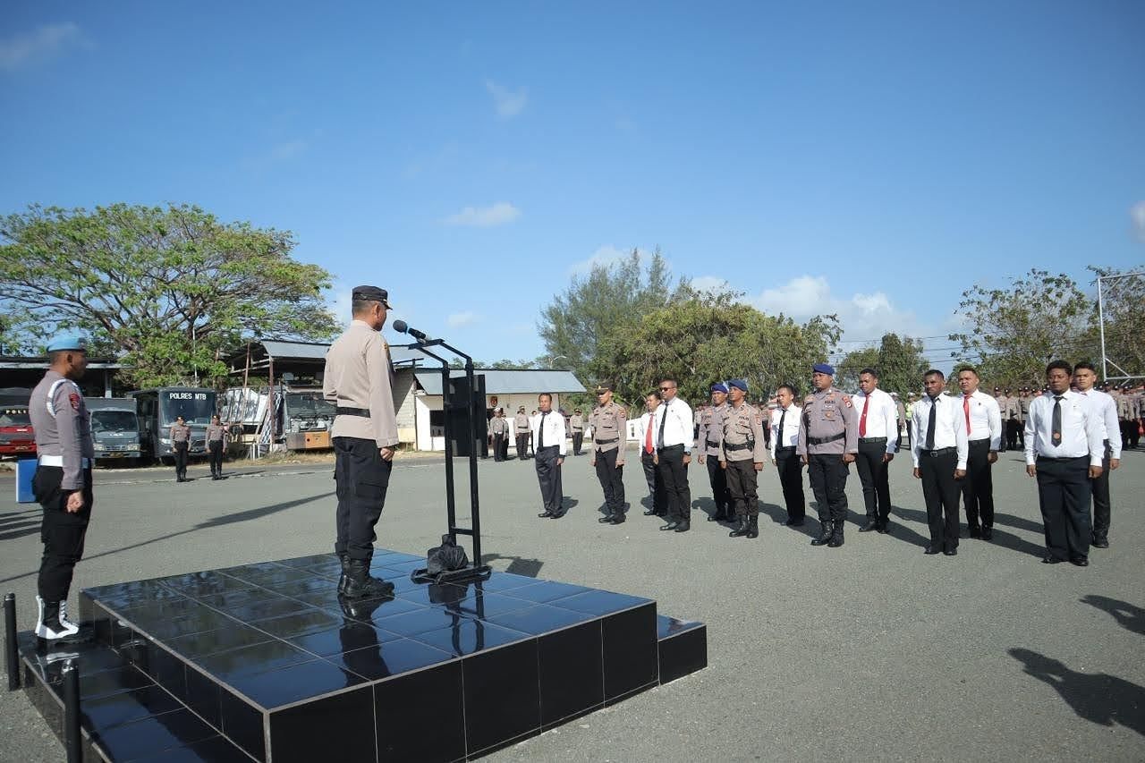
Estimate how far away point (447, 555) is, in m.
5.78
